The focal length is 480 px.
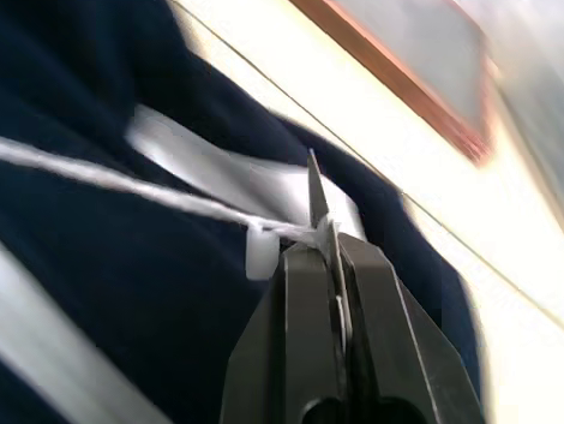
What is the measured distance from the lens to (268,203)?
0.479 feet

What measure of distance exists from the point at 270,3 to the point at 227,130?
13.0 centimetres

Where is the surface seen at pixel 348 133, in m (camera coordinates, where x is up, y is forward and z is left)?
(0.038, 0.232, -0.033)

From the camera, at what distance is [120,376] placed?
105 millimetres

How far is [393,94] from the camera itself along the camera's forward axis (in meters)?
0.28

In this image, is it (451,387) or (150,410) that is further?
(150,410)

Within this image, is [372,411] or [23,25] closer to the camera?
[372,411]

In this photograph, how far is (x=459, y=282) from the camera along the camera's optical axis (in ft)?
0.57

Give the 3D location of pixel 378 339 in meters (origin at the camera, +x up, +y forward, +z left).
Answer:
(-0.017, 0.064, -0.013)

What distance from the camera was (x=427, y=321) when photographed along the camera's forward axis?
71 mm

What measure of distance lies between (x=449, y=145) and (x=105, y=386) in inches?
10.10

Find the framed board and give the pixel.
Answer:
(384,33)

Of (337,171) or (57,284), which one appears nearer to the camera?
(57,284)

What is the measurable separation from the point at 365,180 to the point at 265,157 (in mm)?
45

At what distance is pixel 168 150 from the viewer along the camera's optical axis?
0.459ft

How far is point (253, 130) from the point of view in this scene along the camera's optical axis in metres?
0.16

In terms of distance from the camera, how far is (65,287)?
4.30 inches
